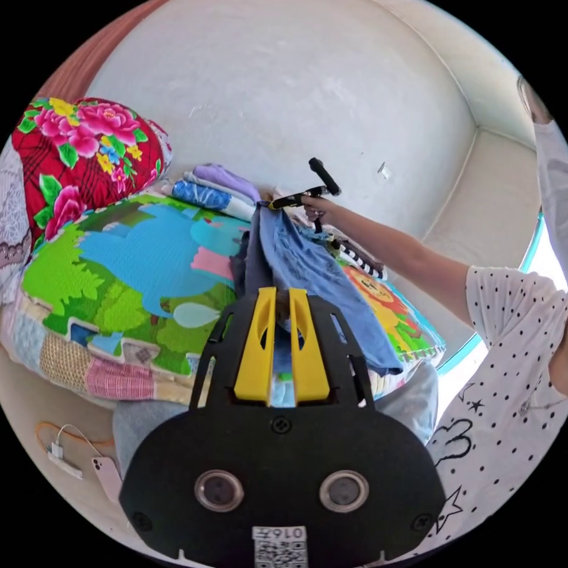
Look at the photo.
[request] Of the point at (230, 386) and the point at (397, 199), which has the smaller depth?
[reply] The point at (230, 386) sits closer.
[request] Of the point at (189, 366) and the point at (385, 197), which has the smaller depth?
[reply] The point at (189, 366) sits closer.
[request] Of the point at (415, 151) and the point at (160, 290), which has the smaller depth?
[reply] The point at (160, 290) sits closer.
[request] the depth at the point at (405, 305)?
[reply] Roughly 78.5 centimetres.
